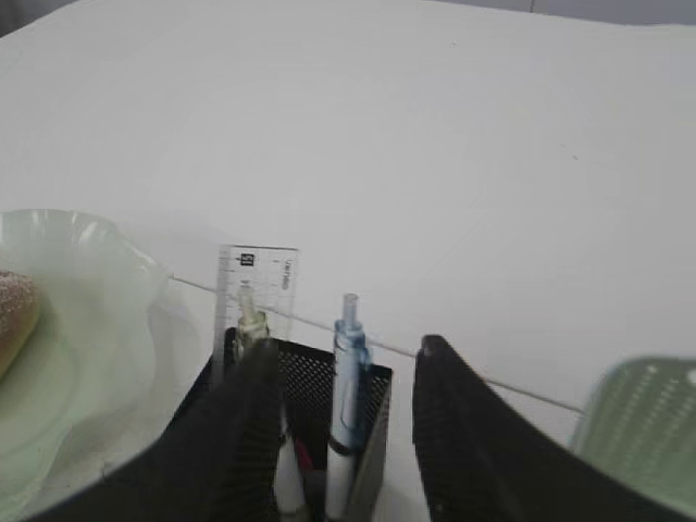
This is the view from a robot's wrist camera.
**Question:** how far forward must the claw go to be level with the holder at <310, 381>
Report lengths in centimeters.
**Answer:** roughly 8.4 centimeters

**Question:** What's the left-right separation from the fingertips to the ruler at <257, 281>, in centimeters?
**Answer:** left: 3.2 centimeters

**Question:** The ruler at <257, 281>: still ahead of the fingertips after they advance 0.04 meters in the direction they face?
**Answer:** yes

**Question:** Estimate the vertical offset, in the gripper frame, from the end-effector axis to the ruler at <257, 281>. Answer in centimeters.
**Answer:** down: 2.6 centimeters

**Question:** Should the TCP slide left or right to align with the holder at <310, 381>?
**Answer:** left

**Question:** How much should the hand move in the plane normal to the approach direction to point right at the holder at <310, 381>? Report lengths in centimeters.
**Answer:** left: 1.3 centimeters and down: 7.6 centimeters

